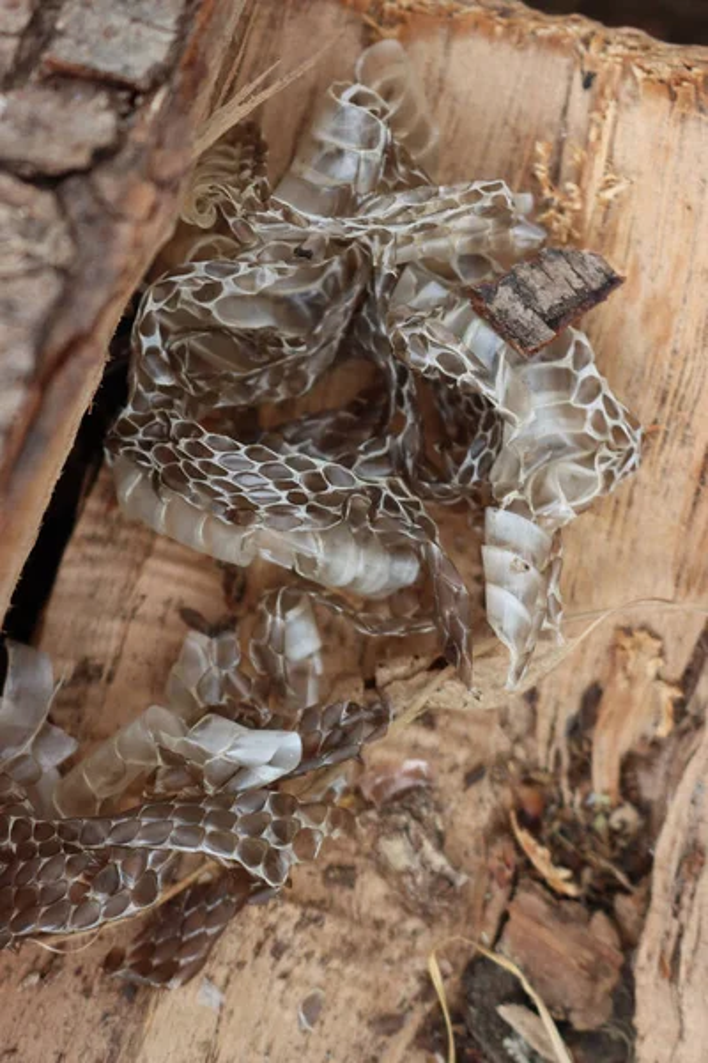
**How wide do my fingers need to spread to hold the wood chip at column 544, row 296? (Unit: inches) Format: JSON**
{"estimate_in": 0.6}

**What's the biggest dimension of the dry grass blade at column 250, row 100? (Unit: inches) Format: JSON**
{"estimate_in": 1.2}

**what depth is the dry grass blade at column 250, row 100 at
(Unit: inches) Format: JSON**
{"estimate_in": 11.3}

**Camera distance of the translucent snake skin at column 381, row 312? (Unit: inches) Format: JSON**
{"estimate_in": 12.4}

